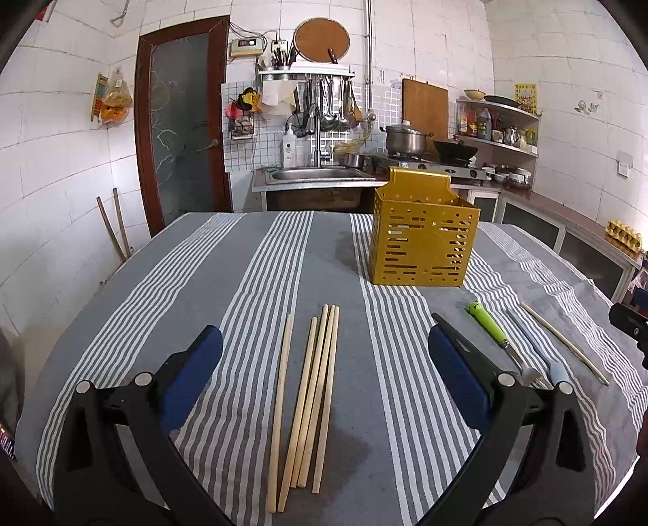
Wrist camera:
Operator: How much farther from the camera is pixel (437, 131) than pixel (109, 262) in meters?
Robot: 0.41 m
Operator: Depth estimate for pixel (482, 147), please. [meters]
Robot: 1.74 m
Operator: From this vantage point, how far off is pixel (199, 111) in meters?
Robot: 1.23 m
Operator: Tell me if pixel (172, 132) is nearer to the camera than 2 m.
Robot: Yes
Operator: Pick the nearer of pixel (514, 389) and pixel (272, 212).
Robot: Pixel (514, 389)
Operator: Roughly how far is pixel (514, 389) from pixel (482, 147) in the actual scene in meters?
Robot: 2.39 m
